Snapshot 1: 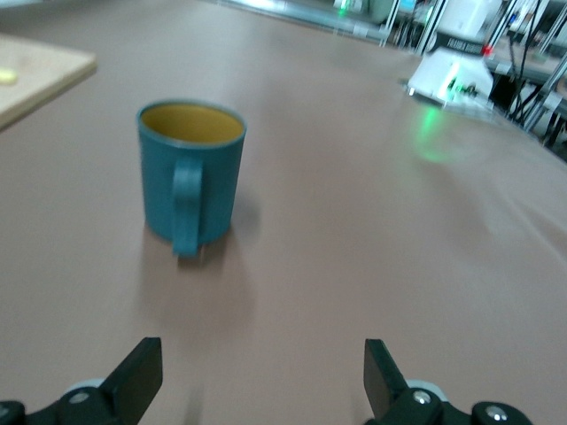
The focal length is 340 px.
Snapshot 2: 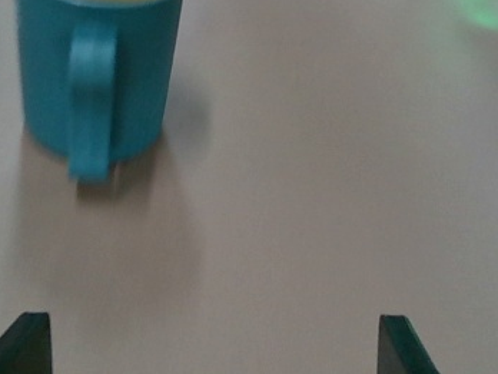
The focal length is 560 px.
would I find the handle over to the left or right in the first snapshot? Left.
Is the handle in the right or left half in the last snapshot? Left.
